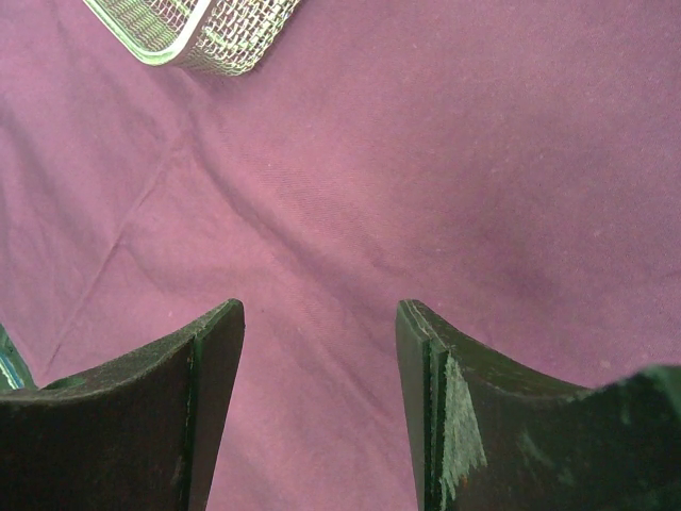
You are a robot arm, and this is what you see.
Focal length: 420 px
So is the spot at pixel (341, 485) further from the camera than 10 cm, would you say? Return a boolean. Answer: True
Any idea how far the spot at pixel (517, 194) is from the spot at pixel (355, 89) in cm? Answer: 10.8
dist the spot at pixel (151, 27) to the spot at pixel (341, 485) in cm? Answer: 31.7
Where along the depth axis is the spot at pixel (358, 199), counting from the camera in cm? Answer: 24.5
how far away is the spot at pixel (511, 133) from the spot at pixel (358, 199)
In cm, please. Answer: 8.8
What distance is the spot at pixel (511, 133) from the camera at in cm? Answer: 20.9
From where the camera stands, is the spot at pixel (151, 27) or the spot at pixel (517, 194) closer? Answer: spot at pixel (517, 194)
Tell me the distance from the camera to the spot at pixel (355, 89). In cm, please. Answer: 24.0
